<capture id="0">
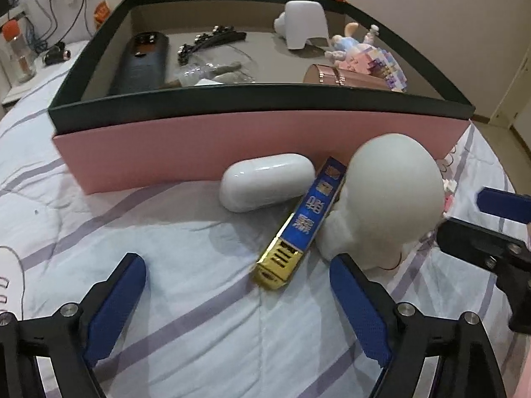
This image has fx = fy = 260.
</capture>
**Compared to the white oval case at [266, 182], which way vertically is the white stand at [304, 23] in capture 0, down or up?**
up

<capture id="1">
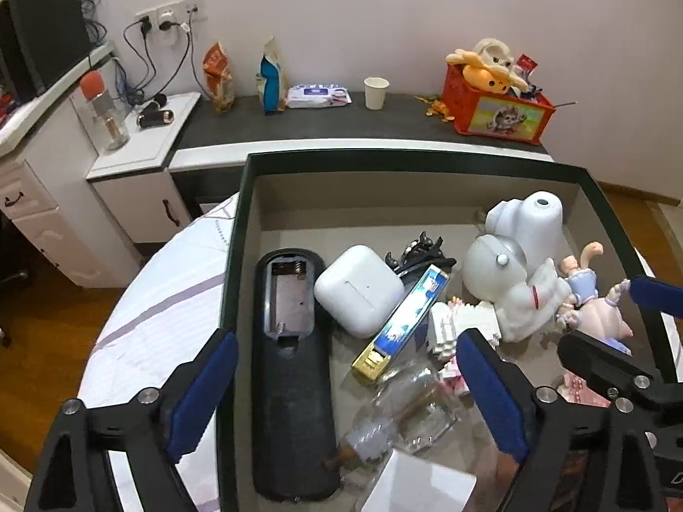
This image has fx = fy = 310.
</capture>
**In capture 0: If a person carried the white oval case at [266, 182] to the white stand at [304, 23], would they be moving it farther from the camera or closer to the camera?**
farther

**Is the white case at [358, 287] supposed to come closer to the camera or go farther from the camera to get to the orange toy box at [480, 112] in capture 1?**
farther

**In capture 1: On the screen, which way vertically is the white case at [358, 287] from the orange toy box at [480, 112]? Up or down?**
down

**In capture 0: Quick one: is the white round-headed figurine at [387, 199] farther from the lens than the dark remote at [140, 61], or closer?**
closer

